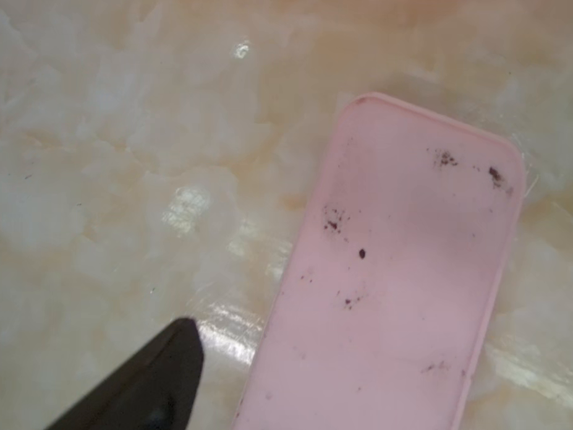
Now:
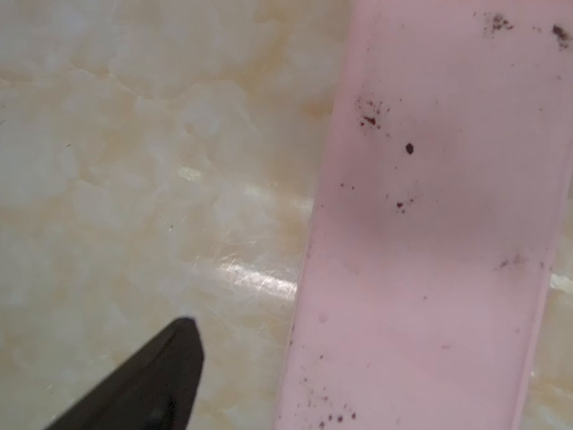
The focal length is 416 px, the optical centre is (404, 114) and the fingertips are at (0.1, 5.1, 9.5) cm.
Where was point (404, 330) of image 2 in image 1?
[337, 417]
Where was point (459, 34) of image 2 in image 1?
[413, 164]
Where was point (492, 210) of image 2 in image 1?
[424, 317]
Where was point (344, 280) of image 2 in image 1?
[292, 362]
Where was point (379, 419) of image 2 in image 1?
out of view
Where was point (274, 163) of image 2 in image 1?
[250, 245]
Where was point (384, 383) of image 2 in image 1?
out of view
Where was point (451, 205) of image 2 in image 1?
[390, 308]
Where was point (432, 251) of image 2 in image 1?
[370, 347]
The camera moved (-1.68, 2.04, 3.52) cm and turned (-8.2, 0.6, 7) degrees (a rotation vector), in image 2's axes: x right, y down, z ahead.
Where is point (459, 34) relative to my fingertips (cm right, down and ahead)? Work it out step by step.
In image 1: (413, 164)
Lens distortion: small, but non-square pixels can throw off triangulation
Depth ≈ 15.3 cm
Right of the camera ≈ 2.0 cm
Down from the camera ≈ -2.7 cm
From the fingertips = (right, down, depth) - fingertips = (2.0, -2.7, 15.3) - (0.1, 5.1, 9.5) = (1.9, -7.8, 5.8) cm
Between the fingers? no
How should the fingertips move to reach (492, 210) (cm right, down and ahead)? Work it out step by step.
In image 1: (424, 317)
Lens distortion: small
Without the rotation = (424, 317) rotated by (8.2, -0.6, -7) degrees = (438, 244)
Parallax in x = 438 - 492 = -54 px
Pixels from centre = 438 - 404 = 34 px
Depth = (focal length · move right - pixels from centre · move ahead) / parallax = (416 · (-1.68) - 34 · 3.52) / (-54) = (-698.88 - 119.68) / (-54) = -818.56 / (-54) = 15.2 cm
Right of the camera ≈ 3.2 cm
Down from the camera ≈ 3.3 cm
From the fingertips = (right, down, depth) - fingertips = (3.2, 3.3, 15.2) - (0.1, 5.1, 9.5) = (3.1, -1.8, 5.7) cm
Between the fingers? no
